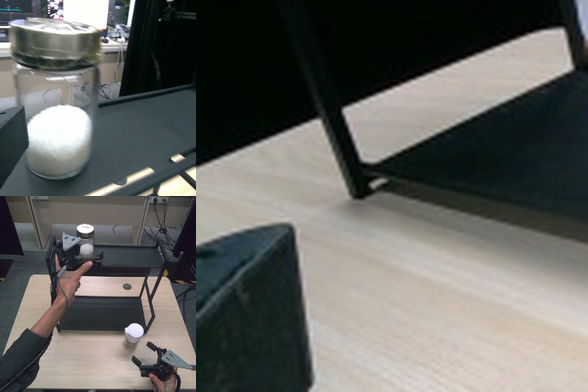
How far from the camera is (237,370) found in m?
0.083

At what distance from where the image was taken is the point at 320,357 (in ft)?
0.982

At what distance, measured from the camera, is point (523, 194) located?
1.166ft

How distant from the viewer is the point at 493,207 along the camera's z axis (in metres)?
0.381

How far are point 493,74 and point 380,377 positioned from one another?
1.384 feet

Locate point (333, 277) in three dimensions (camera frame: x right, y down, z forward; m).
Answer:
(-0.025, 0.039, 0.363)

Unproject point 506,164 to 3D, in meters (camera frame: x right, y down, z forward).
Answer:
(0.064, -0.018, 0.402)

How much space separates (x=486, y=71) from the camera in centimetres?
66.2

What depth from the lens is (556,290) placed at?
287 millimetres

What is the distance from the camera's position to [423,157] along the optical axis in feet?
1.499

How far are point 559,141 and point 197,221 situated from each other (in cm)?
24.0

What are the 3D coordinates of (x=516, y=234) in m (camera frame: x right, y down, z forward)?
(0.060, 0.018, 0.344)

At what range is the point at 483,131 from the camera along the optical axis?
1.537 feet

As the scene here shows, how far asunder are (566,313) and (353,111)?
1.366 ft

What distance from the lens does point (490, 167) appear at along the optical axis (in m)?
0.406
